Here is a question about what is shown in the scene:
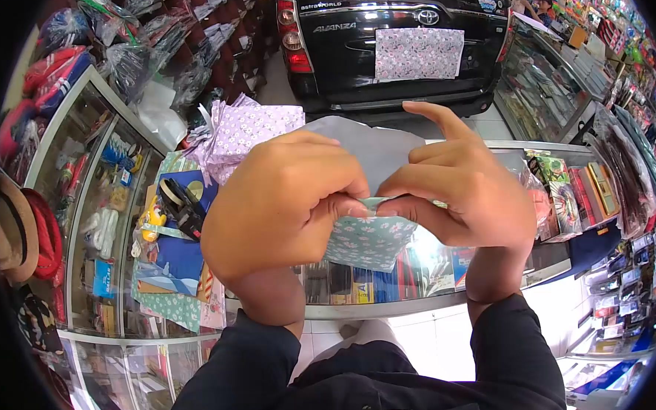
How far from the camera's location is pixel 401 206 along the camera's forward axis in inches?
6.54

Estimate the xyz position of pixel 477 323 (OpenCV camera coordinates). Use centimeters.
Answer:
(23.3, 19.4, 26.7)

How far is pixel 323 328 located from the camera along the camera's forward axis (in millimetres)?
1291

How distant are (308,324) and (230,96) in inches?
67.89

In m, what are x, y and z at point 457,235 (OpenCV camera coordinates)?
(0.095, 0.023, 0.147)

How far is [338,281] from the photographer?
59.3 centimetres

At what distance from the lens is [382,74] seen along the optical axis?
101.6 centimetres

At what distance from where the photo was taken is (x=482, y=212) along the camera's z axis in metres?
0.119

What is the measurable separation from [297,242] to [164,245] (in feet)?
1.771

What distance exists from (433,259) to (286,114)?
20.08 inches

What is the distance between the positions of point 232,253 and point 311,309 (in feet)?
0.983

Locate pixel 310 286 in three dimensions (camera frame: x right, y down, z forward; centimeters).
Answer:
(-5.1, 23.1, 61.3)

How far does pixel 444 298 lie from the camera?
35.7 centimetres

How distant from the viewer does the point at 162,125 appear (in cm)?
75.0

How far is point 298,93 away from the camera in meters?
1.226

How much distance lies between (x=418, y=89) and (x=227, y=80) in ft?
4.899

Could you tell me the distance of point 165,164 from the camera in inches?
23.71
